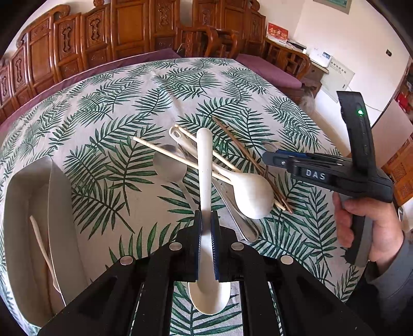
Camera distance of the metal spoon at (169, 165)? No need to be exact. ~21 cm
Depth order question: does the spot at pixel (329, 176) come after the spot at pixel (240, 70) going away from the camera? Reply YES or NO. NO
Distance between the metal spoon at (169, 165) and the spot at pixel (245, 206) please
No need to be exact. ~11 cm
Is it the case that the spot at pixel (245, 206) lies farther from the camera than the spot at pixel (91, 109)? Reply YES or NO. NO
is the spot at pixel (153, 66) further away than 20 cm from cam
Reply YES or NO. YES
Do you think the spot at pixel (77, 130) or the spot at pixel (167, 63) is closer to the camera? The spot at pixel (77, 130)
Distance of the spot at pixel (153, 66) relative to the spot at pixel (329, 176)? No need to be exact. ~52 cm
